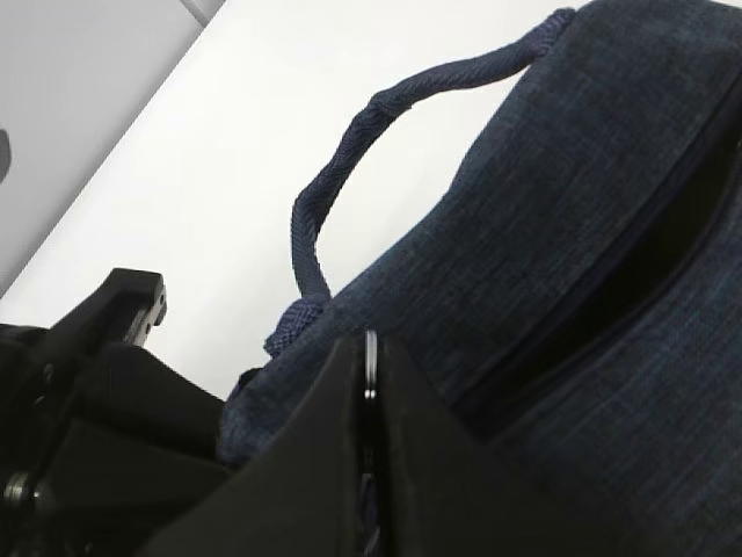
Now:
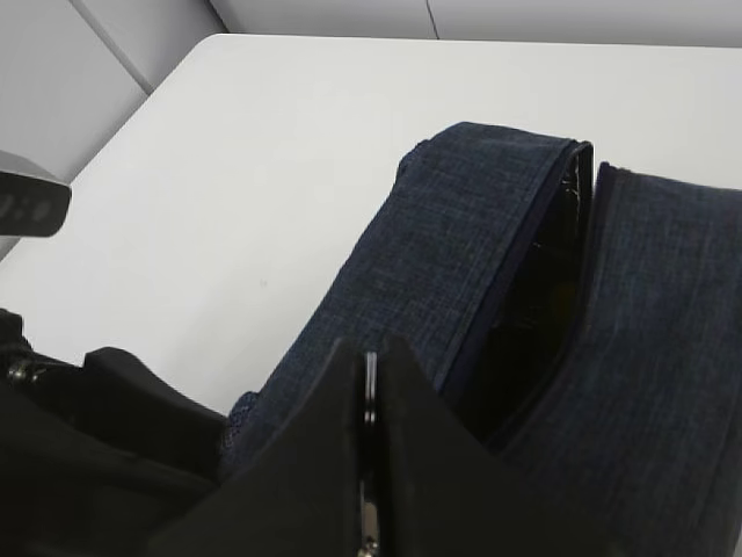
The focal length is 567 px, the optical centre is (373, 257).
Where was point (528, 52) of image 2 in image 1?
out of view
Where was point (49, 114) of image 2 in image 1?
[111, 51]
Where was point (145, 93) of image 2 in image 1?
[200, 24]
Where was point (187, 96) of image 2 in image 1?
[243, 25]
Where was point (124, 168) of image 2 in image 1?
[186, 103]
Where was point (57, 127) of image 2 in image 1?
[119, 64]
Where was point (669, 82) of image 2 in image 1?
out of view
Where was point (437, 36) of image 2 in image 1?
out of view
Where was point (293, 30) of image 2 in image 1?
out of view
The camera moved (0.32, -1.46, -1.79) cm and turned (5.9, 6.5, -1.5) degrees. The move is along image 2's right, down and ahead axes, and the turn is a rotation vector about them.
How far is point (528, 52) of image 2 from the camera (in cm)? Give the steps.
Match in image 1: out of view, so can't triangulate
Depth by eye ≈ 53.7 cm
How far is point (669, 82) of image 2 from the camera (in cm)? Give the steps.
Match in image 1: out of view, so can't triangulate
Depth by eye ≈ 45.3 cm
